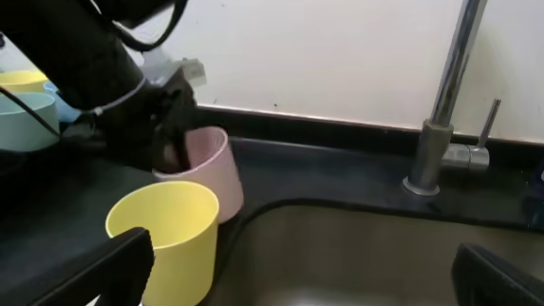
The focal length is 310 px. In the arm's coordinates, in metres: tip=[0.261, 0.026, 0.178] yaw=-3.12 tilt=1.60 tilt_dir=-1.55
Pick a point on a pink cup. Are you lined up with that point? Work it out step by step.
Pink cup: pixel (214, 173)
Going straight down, the gripper lands: below the image
Error right in the image ≈ -0.082 m
Error up in the image ≈ 0.170 m
Image right, in the arm's axes = (cos(yaw), sin(yaw)) = (cos(-3.12), sin(-3.12)) = (-1.000, -0.022)
Image up, in the arm's axes = (-sin(yaw), cos(yaw)) = (0.022, -1.000)
Move = error right · image right + error up · image up = -0.082 · (-1.000, -0.022) + 0.170 · (0.022, -1.000) = (0.086, -0.168) m
New position = tip + move = (0.261, 0.026) + (0.086, -0.168) = (0.347, -0.142) m
Distance to move = √(0.086² + (-0.168)²) = 0.189 m
Lined up (within 0.02 m)? 0.189 ≥ 0.02, so no
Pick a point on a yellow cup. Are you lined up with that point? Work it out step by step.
Yellow cup: pixel (172, 207)
Going straight down, the gripper lands: below the image
Error right in the image ≈ -0.109 m
Error up in the image ≈ 0.132 m
Image right, in the arm's axes = (cos(yaw), sin(yaw)) = (cos(-3.12), sin(-3.12)) = (-1.000, -0.022)
Image up, in the arm's axes = (-sin(yaw), cos(yaw)) = (0.022, -1.000)
Move = error right · image right + error up · image up = -0.109 · (-1.000, -0.022) + 0.132 · (0.022, -1.000) = (0.112, -0.130) m
New position = tip + move = (0.261, 0.026) + (0.112, -0.130) = (0.373, -0.104) m
Distance to move = √(0.112² + (-0.130)²) = 0.172 m
Lined up (within 0.02 m)? 0.172 ≥ 0.02, so no
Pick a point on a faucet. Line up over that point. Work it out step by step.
Faucet: pixel (438, 154)
Going straight down, the gripper lands: below the image
Error right in the image ≈ 0.173 m
Error up in the image ≈ 0.273 m
Image right, in the arm's axes = (cos(yaw), sin(yaw)) = (cos(-3.12), sin(-3.12)) = (-1.000, -0.022)
Image up, in the arm's axes = (-sin(yaw), cos(yaw)) = (0.022, -1.000)
Move = error right · image right + error up · image up = 0.173 · (-1.000, -0.022) + 0.273 · (0.022, -1.000) = (-0.167, -0.277) m
New position = tip + move = (0.261, 0.026) + (-0.167, -0.277) = (0.094, -0.251) m
Distance to move = √((-0.167)² + (-0.277)²) = 0.323 m
Lined up before the move (within 0.02 m)? 0.323 ≥ 0.02, so no
